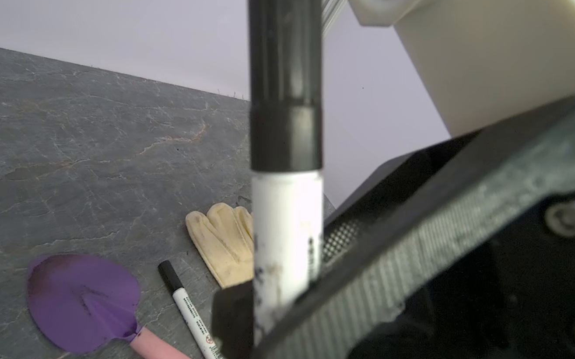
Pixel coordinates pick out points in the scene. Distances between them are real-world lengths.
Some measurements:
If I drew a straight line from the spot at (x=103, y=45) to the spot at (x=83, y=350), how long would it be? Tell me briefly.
Roughly 44.2 cm in a straight line.

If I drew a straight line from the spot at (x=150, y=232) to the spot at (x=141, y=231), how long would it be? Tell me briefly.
Roughly 0.9 cm in a straight line.

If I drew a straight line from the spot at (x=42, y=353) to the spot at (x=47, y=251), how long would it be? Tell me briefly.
Roughly 8.7 cm in a straight line.

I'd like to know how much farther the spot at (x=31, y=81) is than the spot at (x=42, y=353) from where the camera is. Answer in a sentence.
It's 17.7 cm farther away.

